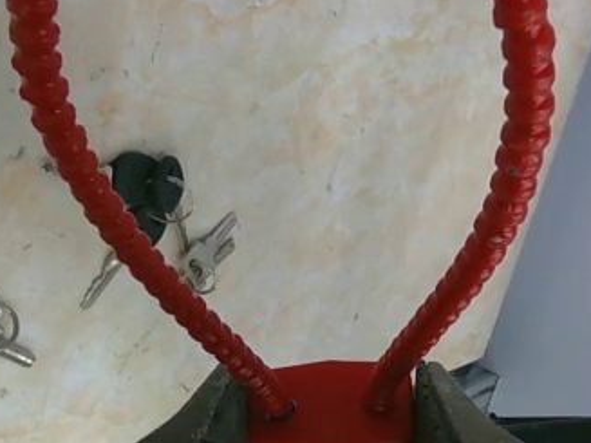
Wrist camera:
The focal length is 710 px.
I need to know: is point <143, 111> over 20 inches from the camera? No.
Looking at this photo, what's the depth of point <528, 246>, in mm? 747 millimetres.
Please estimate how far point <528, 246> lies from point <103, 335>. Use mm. 541 millimetres.
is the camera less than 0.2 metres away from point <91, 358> No.
